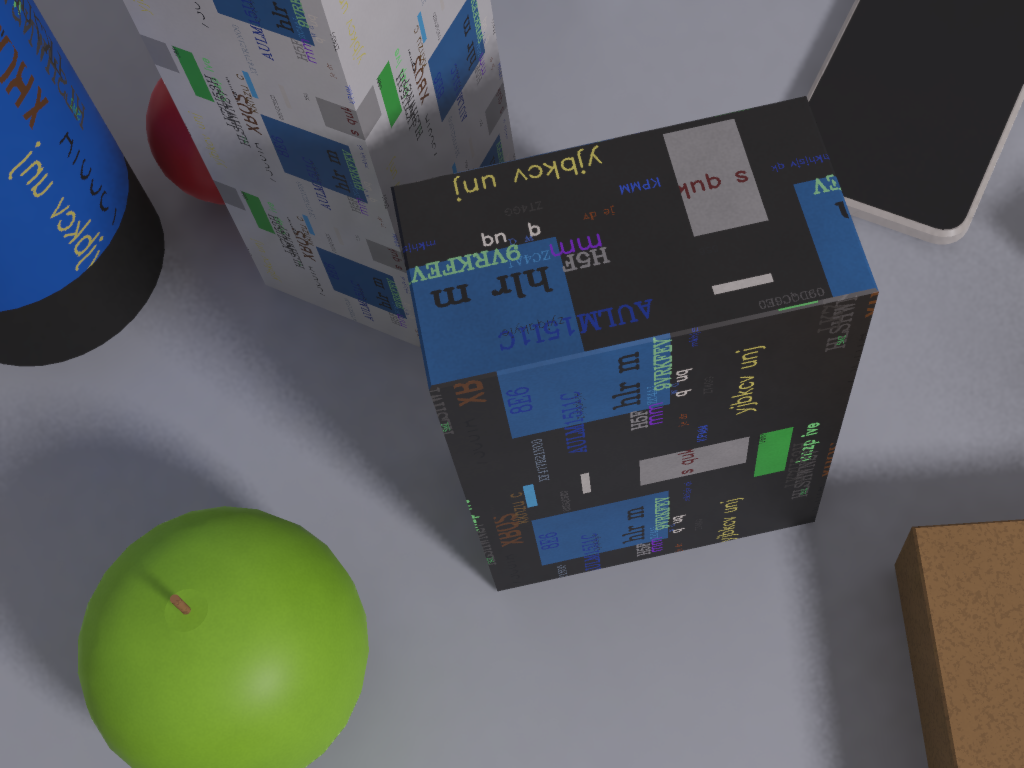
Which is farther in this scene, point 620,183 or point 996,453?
point 996,453

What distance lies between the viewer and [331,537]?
1.522 ft

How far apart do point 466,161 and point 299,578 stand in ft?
0.492

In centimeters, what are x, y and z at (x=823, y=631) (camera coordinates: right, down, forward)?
(9.8, 7.8, 43.4)

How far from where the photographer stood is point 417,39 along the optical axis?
38.5 centimetres

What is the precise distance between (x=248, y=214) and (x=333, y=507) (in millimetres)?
102

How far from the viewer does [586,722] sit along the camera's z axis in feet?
1.405

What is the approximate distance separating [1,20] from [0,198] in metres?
0.057

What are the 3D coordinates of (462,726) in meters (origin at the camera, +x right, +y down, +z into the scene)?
(-0.015, 0.107, 0.431)

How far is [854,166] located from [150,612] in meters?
0.290

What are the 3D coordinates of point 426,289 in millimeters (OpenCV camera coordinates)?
(-20, -22, 328)

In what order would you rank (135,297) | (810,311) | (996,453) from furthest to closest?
(135,297), (996,453), (810,311)

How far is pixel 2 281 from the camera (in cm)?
45.4

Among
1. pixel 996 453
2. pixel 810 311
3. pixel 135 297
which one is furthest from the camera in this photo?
pixel 135 297

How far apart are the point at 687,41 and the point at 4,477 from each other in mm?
303

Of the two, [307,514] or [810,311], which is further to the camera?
[307,514]

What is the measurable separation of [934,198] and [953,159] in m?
0.018

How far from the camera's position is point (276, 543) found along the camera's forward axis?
393mm

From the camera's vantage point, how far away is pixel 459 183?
1.116 ft

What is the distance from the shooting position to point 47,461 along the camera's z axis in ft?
1.597

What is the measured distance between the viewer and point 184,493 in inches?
18.75

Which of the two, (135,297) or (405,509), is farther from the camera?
(135,297)

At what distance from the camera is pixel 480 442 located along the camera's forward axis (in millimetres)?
346
